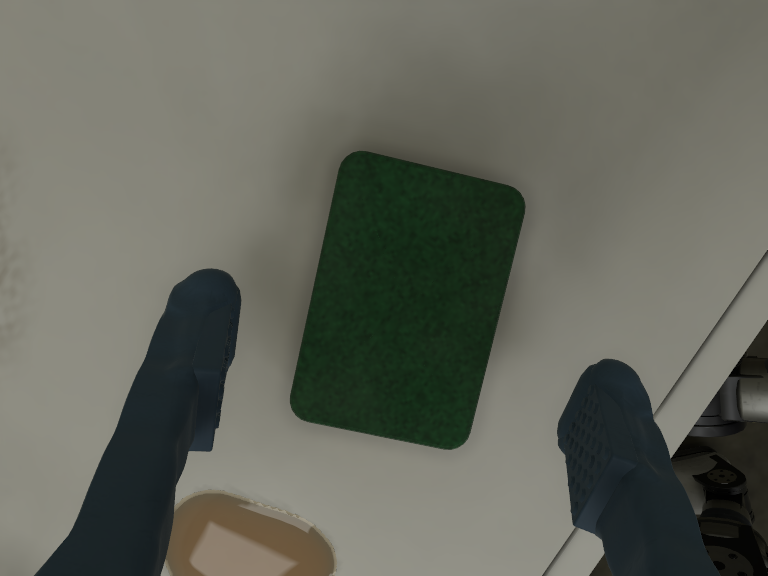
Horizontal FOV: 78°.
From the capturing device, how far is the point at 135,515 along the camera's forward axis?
6.4 centimetres

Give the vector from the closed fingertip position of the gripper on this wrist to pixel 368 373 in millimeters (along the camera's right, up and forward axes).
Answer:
(-12, -10, 30)

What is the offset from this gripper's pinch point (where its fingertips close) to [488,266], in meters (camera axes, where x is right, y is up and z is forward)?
(0.029, 0.027, 0.028)

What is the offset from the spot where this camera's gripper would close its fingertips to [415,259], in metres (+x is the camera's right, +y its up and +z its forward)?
(0.004, 0.029, 0.027)

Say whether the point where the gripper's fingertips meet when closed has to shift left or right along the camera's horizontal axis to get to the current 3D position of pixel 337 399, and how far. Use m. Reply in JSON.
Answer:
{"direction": "left", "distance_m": 0.023}

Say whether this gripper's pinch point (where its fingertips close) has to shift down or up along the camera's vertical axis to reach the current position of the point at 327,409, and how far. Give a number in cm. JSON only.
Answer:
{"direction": "down", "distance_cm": 2.2}

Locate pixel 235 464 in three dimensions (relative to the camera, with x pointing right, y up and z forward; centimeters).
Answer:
(-6.2, -7.3, 19.8)

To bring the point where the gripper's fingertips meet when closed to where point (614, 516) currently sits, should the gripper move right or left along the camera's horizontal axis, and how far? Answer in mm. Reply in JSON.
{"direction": "right", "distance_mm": 41}

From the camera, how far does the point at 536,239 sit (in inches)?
7.66

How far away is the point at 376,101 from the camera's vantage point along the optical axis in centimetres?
18.7

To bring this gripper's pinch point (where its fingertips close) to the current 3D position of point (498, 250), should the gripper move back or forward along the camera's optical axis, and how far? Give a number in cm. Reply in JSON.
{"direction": "forward", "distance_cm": 2.8}

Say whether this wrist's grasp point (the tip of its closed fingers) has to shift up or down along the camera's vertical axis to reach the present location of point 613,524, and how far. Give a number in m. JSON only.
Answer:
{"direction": "down", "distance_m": 0.028}

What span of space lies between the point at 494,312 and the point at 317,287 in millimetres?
61

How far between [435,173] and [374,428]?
0.090 m

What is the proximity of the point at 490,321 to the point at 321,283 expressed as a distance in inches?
2.33

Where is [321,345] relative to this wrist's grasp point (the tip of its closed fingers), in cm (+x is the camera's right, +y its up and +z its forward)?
(-2.8, 0.0, 2.8)

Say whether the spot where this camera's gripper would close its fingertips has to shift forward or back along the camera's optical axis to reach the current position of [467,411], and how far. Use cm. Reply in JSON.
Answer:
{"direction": "forward", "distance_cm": 3.3}

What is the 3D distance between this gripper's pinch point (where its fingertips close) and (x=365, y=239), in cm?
4.6

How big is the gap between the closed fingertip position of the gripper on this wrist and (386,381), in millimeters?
33

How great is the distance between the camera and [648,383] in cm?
20.3
